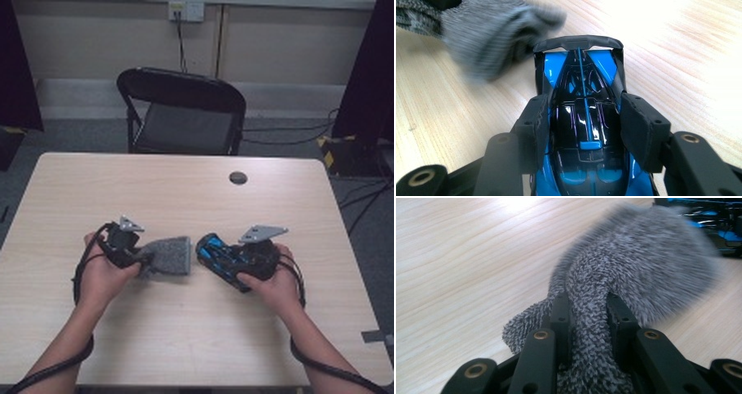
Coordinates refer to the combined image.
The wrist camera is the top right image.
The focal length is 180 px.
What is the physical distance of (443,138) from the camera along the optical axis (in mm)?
136

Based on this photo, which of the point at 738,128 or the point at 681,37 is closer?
the point at 738,128

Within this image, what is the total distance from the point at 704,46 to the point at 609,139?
0.531ft

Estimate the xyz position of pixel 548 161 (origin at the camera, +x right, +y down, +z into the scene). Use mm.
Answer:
(-11, 35, 99)

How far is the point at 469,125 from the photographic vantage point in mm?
141

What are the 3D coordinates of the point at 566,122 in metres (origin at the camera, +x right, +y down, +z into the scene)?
(-0.001, 0.013, 0.093)

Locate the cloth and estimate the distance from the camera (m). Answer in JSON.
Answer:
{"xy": [490, 37], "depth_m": 0.141}

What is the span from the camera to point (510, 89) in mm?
158

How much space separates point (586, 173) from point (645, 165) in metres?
0.033

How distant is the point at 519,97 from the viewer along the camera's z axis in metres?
0.153

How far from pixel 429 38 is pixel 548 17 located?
0.477 ft

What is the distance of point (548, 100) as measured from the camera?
10.5 centimetres

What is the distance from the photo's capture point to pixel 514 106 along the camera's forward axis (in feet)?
0.486

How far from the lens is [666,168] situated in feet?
0.221

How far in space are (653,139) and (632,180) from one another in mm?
33

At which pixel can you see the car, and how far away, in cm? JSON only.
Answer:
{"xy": [585, 118], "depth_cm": 10.1}

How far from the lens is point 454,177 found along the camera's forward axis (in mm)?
56

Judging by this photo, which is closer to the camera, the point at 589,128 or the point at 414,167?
the point at 589,128

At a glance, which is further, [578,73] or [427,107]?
[427,107]
